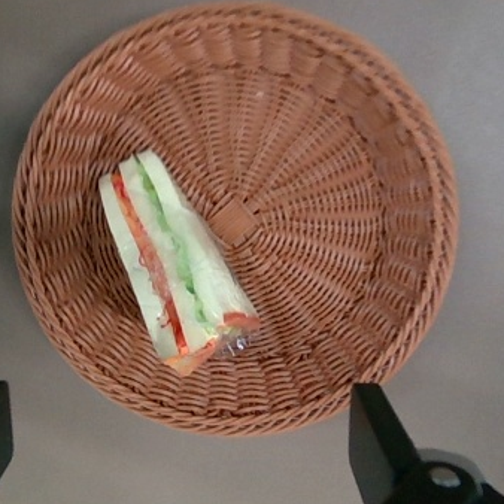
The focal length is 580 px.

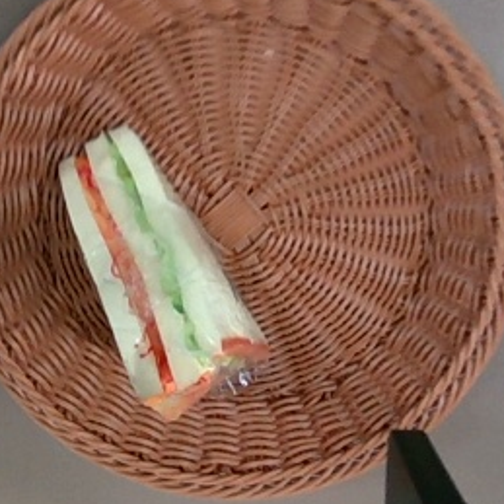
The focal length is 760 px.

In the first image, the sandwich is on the left.
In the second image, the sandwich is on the left.
